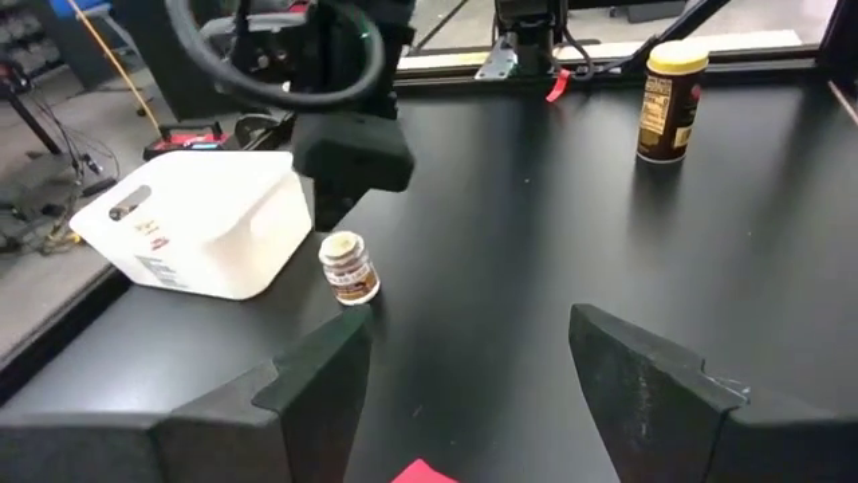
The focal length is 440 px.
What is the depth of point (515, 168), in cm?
49.3
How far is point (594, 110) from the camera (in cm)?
55.7
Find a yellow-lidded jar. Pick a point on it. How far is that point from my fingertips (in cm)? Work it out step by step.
Where the fingertips would meet: at (473, 321), depth ≈ 11.0 cm
Yellow-lidded jar: at (677, 62), depth ≈ 38.7 cm
Ahead = object depth − fingertip depth = 38.7 − 11.0 = 27.7 cm
Right of the fingertips ≈ 21.0 cm
Down from the fingertips ≈ -18.4 cm
Straight-line distance = √(ahead² + right² + down²) = √(27.7² + 21.0² + (-18.4)²) = 39.3 cm
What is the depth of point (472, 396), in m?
0.295
